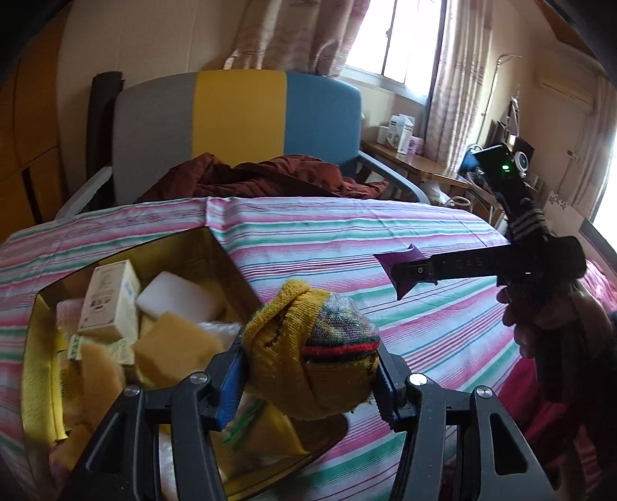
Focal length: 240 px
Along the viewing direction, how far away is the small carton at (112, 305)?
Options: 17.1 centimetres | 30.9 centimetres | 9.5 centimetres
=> 17.1 centimetres
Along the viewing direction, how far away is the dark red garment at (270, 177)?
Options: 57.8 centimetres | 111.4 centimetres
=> 57.8 centimetres
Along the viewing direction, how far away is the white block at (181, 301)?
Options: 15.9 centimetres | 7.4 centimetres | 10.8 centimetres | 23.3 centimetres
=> 23.3 centimetres
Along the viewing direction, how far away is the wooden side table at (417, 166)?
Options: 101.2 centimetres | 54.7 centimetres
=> 101.2 centimetres
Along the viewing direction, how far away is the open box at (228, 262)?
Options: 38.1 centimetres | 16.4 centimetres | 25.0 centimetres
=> 25.0 centimetres
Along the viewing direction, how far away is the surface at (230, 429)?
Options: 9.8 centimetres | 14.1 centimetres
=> 14.1 centimetres
